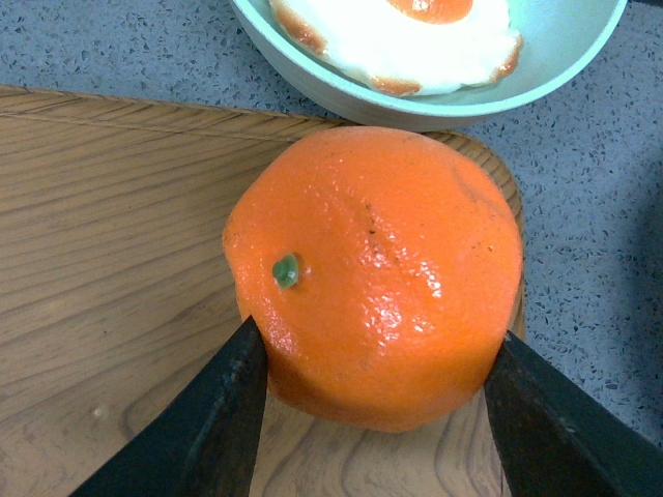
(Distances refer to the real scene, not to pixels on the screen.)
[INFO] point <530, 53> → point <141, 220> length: 147 millimeters
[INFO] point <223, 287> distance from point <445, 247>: 83 millimeters
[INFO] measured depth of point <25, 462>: 122 millimeters
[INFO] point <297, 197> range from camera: 88 millimeters
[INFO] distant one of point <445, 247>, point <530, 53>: point <530, 53>
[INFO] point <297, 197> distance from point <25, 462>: 117 millimeters
